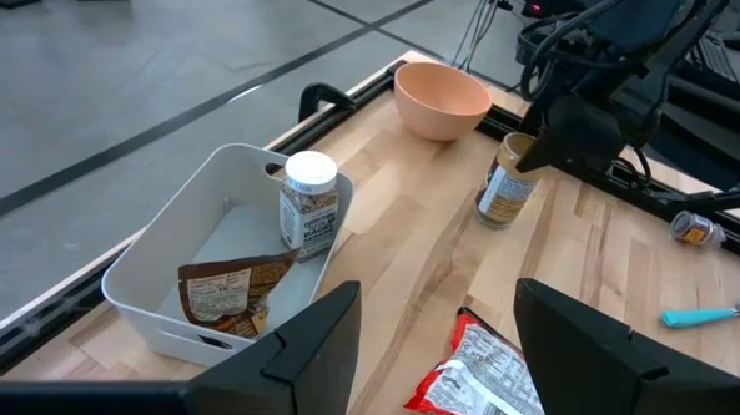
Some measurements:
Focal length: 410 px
Question: Under 6 inches from my fingertips to the brown packet at (231,290)? True or false?
Answer: False

Question: Which way is the small jar at (310,202), left or right of the gripper jaws?
Answer: left

Question: would 20 inches of forward travel leave the gripper short of the small jar at (310,202)
True or false?
Answer: False

